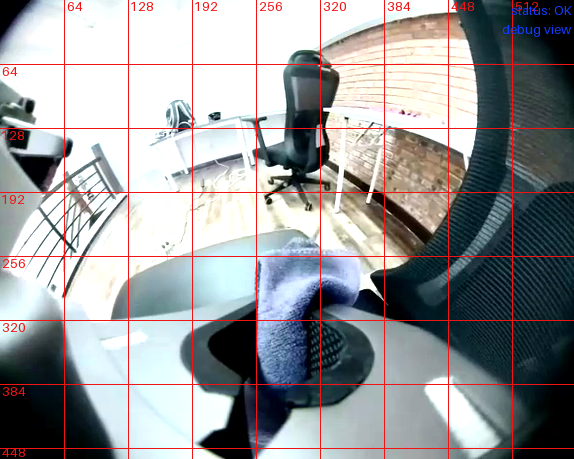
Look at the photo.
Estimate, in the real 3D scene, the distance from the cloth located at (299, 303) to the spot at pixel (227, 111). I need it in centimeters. 265 centimeters or so.
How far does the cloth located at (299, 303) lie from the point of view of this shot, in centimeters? The camera is 8 centimeters from the cloth located at (299, 303).
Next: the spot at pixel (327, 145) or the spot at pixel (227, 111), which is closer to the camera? Should be the spot at pixel (327, 145).
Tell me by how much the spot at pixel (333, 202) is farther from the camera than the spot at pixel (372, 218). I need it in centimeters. The spot at pixel (333, 202) is 19 centimeters farther back.
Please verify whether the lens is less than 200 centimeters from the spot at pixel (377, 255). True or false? True.
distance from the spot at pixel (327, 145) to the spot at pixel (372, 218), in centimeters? Approximately 67 centimeters.
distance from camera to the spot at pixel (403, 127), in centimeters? That's 36 centimeters.
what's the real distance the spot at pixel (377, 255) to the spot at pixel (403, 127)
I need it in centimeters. Roughly 72 centimeters.
